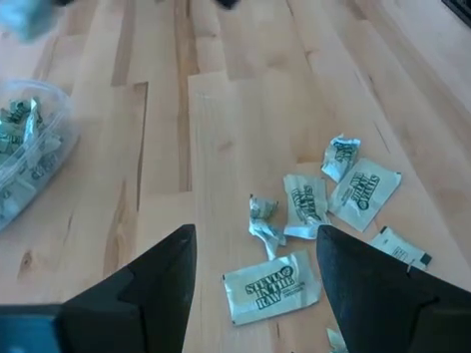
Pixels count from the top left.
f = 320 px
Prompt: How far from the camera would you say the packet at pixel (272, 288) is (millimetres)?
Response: around 205 millimetres

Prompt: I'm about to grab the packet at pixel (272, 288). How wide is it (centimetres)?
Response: around 3.3 centimetres

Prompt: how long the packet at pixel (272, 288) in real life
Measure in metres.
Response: around 0.058 metres

